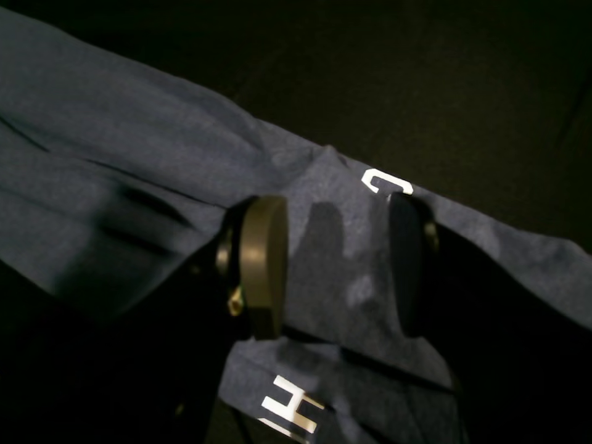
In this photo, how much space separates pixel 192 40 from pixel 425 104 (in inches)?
7.01

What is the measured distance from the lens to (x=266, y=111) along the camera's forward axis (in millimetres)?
244

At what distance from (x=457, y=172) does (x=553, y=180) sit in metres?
0.064

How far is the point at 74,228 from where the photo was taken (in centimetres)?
23.0

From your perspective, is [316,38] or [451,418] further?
[316,38]

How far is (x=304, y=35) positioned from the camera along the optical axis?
249mm

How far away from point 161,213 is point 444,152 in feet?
0.625

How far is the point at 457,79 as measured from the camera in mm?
228

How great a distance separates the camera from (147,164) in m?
0.219

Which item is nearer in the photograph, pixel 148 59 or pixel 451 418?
pixel 451 418

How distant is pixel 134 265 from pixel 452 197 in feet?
0.687

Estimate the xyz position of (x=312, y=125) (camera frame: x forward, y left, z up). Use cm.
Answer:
(23.9, -1.3, 6.8)

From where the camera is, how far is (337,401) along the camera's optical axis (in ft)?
0.643

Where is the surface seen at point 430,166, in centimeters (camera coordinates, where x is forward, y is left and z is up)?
(22.2, -9.2, 3.8)

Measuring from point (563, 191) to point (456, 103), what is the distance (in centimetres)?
9.3

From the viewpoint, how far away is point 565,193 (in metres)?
0.205

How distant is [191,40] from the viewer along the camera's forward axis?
26.1 cm

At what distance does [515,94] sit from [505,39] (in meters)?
0.042

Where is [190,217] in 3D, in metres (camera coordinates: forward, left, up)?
(0.220, 0.064, 0.002)

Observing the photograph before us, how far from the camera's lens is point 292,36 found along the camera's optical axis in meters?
0.250
